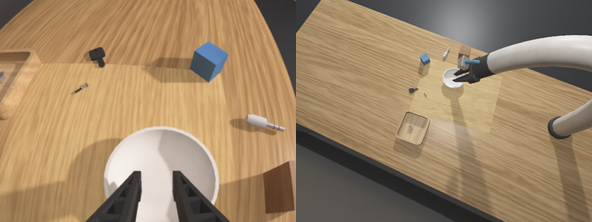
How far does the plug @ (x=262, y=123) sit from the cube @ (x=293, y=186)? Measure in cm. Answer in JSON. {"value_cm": 8.4}
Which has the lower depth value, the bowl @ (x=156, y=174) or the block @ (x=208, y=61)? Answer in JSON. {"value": "bowl"}
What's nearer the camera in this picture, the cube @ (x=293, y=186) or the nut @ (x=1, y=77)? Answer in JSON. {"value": "cube"}
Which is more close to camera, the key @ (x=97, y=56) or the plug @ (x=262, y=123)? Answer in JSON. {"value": "plug"}
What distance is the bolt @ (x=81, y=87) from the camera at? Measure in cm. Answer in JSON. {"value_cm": 20.5}
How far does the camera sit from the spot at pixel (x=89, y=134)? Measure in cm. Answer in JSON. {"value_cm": 17.9}
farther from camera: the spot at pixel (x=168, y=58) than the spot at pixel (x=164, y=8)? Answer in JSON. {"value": false}
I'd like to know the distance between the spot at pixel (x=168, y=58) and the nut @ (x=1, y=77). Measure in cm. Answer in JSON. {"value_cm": 25.3}
